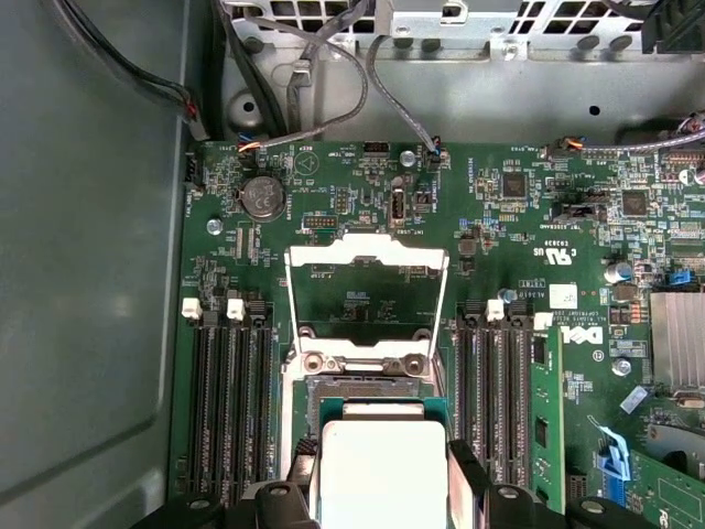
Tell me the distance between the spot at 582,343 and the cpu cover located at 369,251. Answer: I'd say 0.119 meters.
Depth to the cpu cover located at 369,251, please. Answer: Maybe 0.161 meters.
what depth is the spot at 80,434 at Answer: Estimated at 0.145 meters.
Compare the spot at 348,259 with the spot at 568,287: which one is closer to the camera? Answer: That's the spot at 348,259.
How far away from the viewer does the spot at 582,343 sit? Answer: I'd estimate 0.204 meters.
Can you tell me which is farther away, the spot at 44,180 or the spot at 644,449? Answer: The spot at 644,449.
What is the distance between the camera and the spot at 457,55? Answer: About 0.239 meters from the camera.
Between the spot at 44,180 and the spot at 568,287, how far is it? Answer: They're about 0.213 meters apart.
